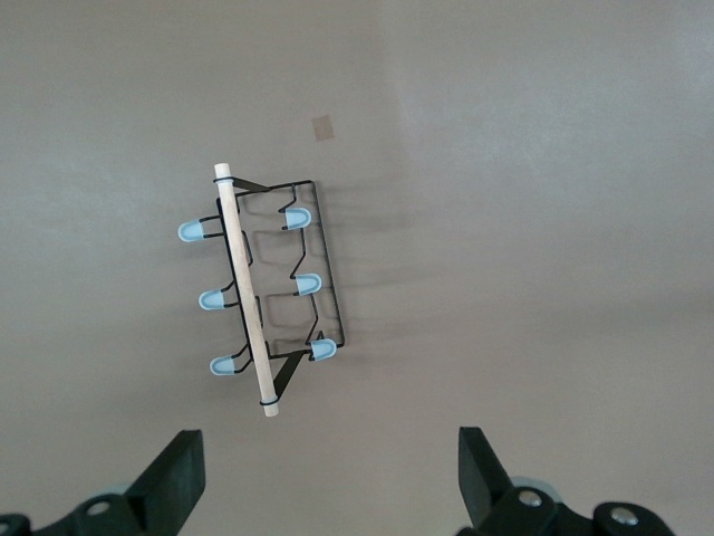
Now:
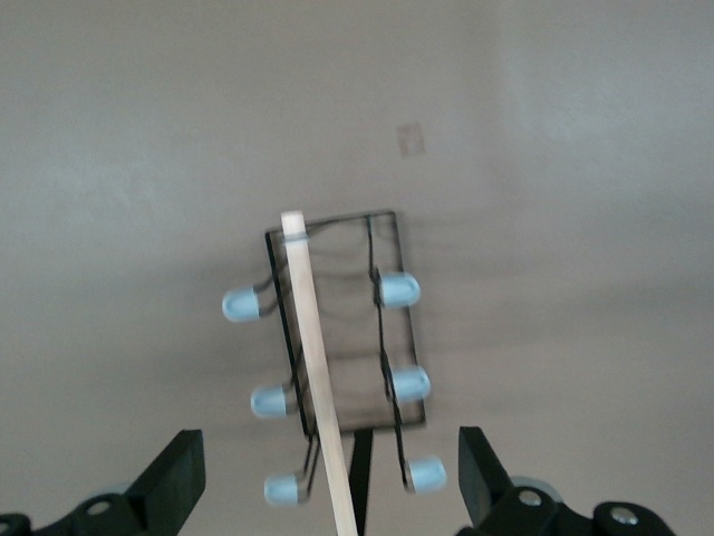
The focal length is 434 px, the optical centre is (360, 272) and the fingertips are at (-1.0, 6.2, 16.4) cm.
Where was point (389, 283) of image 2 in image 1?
[291, 212]
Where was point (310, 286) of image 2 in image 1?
[234, 211]
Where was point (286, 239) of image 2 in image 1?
[217, 180]
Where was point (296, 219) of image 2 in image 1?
[224, 167]
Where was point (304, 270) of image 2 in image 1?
[229, 200]
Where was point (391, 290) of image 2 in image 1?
[292, 217]
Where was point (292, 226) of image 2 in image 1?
[221, 171]
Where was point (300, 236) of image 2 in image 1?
[226, 177]
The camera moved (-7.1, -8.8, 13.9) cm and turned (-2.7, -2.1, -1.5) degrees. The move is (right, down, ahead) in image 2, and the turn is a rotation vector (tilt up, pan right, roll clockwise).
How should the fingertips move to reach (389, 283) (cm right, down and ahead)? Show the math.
In image 1: (291, 212)
Lens distortion: small
With the camera's turn undone = (291, 212) rotated by (2.7, 2.1, 1.5) degrees = (309, 190)
Shift in y = 190 - 283 = -93 px
Pixels from centre = 190 - 272 = -82 px
Depth = (focal length * move down - pixels from centre * move ahead) / shift = (434 * (-8.8) - (-82) * 13.9) / (-93) = (-3819.2 - (-1139.8)) / (-93) = -2679.4 / (-93) = 28.8 cm
Right of the camera = (x - centre x) * depth / focal length = (389 - 360) * 28.8 / 434 = 1.9 cm
Down from the camera = (y - centre y) * depth / focal length = (283 - 272) * 28.8 / 434 = 0.7 cm
From the fingertips = (right, down, depth) - fingertips = (1.9, 0.7, 28.8) - (-1.0, 6.2, 16.4) = (2.9, -5.5, 12.4) cm
Between the fingers? no
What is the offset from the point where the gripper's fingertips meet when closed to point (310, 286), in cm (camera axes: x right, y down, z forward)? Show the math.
In image 1: (234, 211)
Lens distortion: small
With the camera's turn undone = (234, 211) rotated by (2.7, 2.1, 1.5) degrees = (252, 188)
Shift in y = 188 - 286 = -98 px
Pixels from centre = 188 - 272 = -84 px
Depth = (focal length * move down - pixels from centre * move ahead) / shift = (434 * (-8.8) - (-84) * 13.9) / (-98) = (-3819.2 - (-1167.6)) / (-98) = -2651.6 / (-98) = 27.1 cm
Right of the camera = (x - centre x) * depth / focal length = (310 - 360) * 27.1 / 434 = -3.1 cm
Down from the camera = (y - centre y) * depth / focal length = (286 - 272) * 27.1 / 434 = 0.9 cm
From the fingertips = (right, down, depth) - fingertips = (-3.1, 0.9, 27.1) - (-1.0, 6.2, 16.4) = (-2.1, -5.3, 10.7) cm
Between the fingers? no
